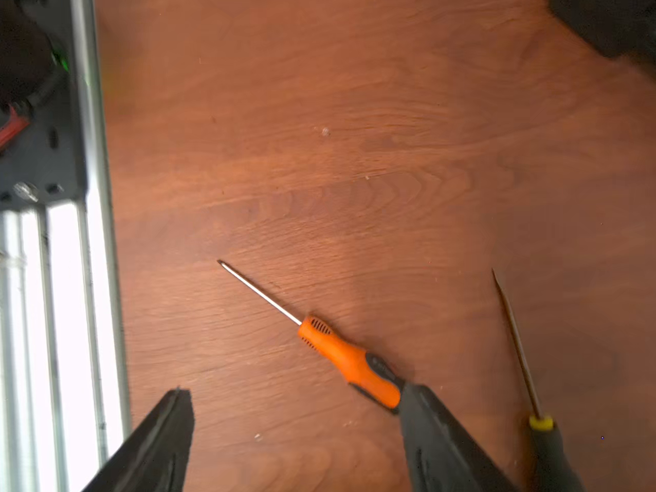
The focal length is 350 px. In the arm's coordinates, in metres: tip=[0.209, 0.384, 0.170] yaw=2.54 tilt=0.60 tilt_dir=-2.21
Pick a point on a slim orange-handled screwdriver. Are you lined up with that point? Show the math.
Slim orange-handled screwdriver: at (348, 363)
Where the gripper would land if it went straight down: (301, 324)
Gap right in the picture: about 0.031 m
Gap up in the picture: about -0.022 m
Picture right, in the arm's axes = (cos(yaw), sin(yaw)) = (cos(2.54), sin(2.54)) = (-0.824, 0.566)
Picture up, in the arm's axes = (-sin(yaw), cos(yaw)) = (-0.566, -0.824)
Move = gap right * picture right + gap up * picture up = 0.031 * (-0.824, 0.566) + (-0.022) * (-0.566, -0.824) = (-0.013, 0.036) m
New position = tip + move = (0.209, 0.384) + (-0.013, 0.036) = (0.196, 0.420) m
Length of the move = sqrt((-0.013)^2 + 0.036^2) = 0.038 m
Lined up (within 0.02 m)? 0.038 >= 0.02, so no
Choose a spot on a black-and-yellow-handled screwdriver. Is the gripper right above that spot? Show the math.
Black-and-yellow-handled screwdriver: at (554, 465)
Where the gripper would land if it went straight down: (301, 324)
Gap right in the picture: about 0.166 m
Gap up in the picture: about -0.083 m
Picture right, in the arm's axes = (cos(yaw), sin(yaw)) = (cos(2.54), sin(2.54)) = (-0.824, 0.566)
Picture up, in the arm's axes = (-sin(yaw), cos(yaw)) = (-0.566, -0.824)
Move = gap right * picture right + gap up * picture up = 0.166 * (-0.824, 0.566) + (-0.083) * (-0.566, -0.824) = (-0.090, 0.162) m
New position = tip + move = (0.209, 0.384) + (-0.090, 0.162) = (0.119, 0.546) m
Length of the move = sqrt((-0.090)^2 + 0.162^2) = 0.185 m
Lined up (within 0.02 m)? 0.185 >= 0.02, so no
